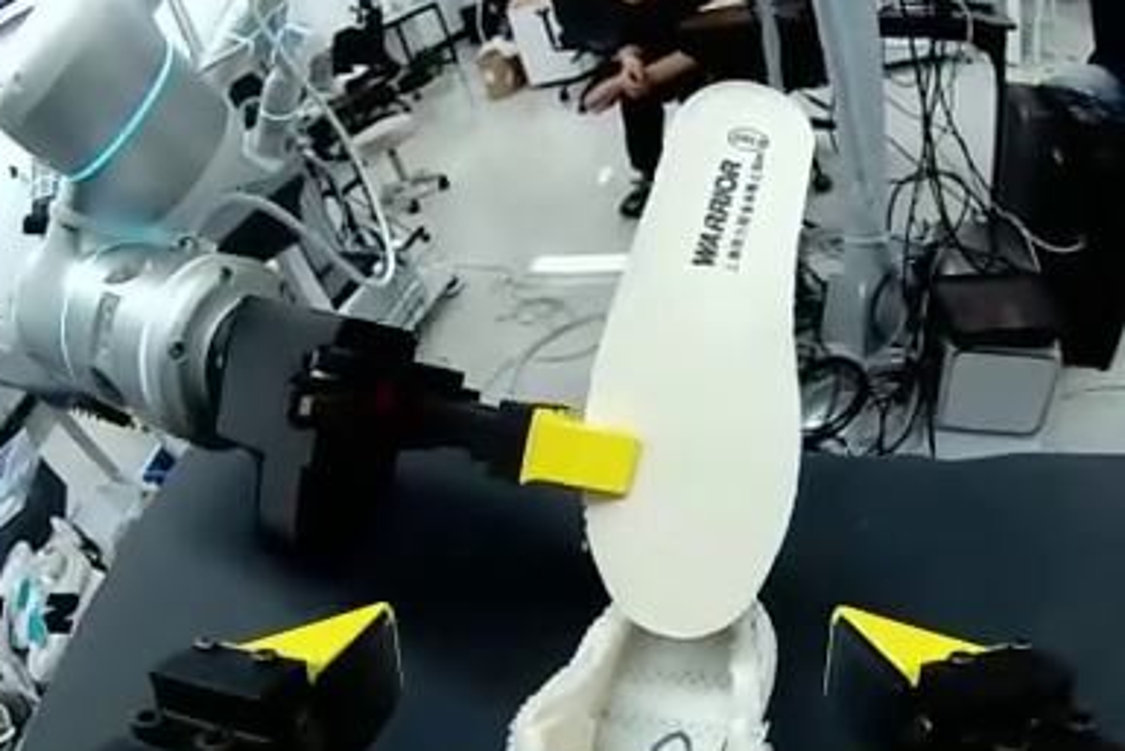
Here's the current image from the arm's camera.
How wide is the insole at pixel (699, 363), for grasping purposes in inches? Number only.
2.9

